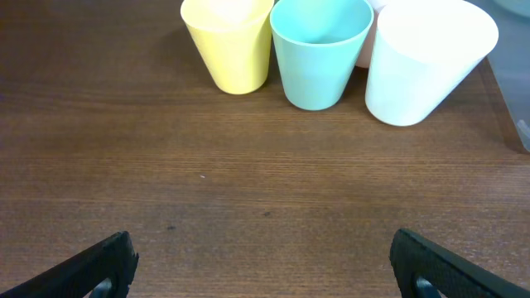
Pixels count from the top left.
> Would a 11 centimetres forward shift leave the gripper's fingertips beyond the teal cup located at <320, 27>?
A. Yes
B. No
B
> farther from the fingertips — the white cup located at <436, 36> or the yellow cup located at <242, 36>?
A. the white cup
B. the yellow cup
A
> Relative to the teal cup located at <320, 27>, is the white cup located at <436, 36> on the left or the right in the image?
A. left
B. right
B
